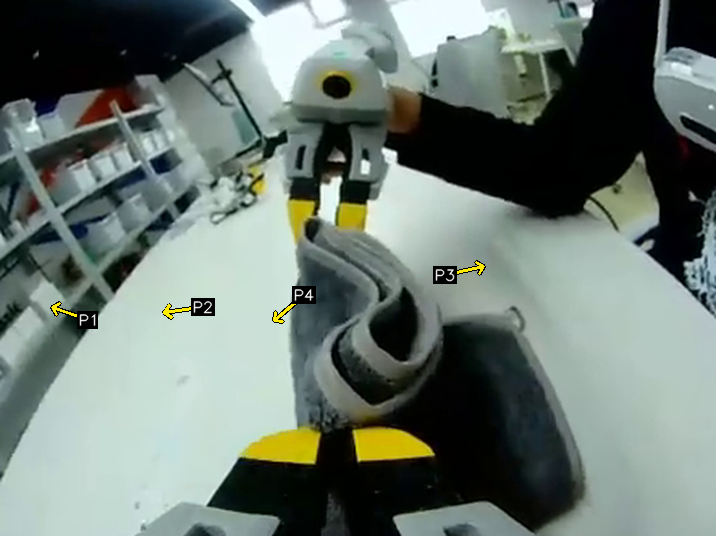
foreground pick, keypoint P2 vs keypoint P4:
keypoint P4
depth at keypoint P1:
1.7 m
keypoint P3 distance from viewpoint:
0.4 m
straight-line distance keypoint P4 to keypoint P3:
0.3 m
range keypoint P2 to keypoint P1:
2.0 m
